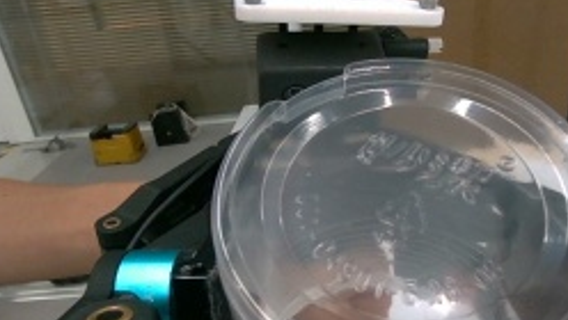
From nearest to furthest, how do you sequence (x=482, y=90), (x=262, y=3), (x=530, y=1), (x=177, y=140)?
(x=482, y=90) < (x=262, y=3) < (x=530, y=1) < (x=177, y=140)

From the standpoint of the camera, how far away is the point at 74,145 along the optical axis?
9.063 feet

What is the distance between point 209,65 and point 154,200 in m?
2.489

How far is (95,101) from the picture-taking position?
262.5 centimetres

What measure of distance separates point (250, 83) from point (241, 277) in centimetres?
255.7

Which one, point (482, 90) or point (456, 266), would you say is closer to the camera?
point (456, 266)

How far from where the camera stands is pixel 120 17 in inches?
95.80

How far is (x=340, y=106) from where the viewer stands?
9.2cm

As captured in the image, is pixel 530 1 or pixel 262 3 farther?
pixel 530 1

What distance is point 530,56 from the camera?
1.742 metres

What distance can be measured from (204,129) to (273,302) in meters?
2.770

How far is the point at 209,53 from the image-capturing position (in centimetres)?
254.7

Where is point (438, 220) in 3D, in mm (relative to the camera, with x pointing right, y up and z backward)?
(25, -10, -77)

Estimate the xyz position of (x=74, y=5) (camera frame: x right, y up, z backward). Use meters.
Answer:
(-0.936, 0.691, -2.403)

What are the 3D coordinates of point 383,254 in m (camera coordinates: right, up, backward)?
(0.015, -0.015, -0.075)

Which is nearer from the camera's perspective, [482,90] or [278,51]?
[482,90]

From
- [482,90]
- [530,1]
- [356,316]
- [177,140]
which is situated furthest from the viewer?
[177,140]

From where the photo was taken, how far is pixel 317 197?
0.080 metres

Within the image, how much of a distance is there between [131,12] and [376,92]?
8.277 feet

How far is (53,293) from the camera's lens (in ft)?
5.001

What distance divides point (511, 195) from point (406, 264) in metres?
0.023

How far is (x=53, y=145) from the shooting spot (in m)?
2.790
